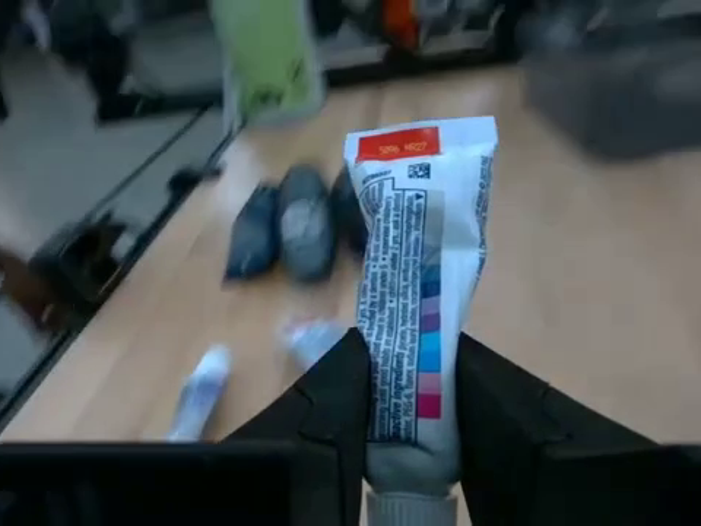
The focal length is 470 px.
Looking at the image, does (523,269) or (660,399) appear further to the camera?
(523,269)

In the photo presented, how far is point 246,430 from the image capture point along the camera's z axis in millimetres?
63

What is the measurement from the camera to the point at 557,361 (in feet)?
0.783

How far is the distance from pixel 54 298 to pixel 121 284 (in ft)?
0.152

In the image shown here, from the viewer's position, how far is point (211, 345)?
0.297 m

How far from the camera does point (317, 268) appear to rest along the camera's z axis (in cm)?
31.6

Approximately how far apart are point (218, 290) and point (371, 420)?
0.898ft

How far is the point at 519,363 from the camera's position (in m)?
0.242

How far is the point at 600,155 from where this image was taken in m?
0.376

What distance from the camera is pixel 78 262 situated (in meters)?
0.334

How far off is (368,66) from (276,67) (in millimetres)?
152

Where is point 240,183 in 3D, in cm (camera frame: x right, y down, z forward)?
(-11.2, -8.1, 48.1)

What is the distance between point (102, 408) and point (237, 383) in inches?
3.19

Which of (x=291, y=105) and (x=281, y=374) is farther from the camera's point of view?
(x=291, y=105)

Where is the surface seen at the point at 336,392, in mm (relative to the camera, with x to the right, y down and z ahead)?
(-2, 20, 73)

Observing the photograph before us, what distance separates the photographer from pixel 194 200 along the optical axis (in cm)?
46.6

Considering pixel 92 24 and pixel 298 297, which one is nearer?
pixel 298 297

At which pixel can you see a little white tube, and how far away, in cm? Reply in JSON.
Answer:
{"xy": [415, 278], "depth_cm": 9.3}
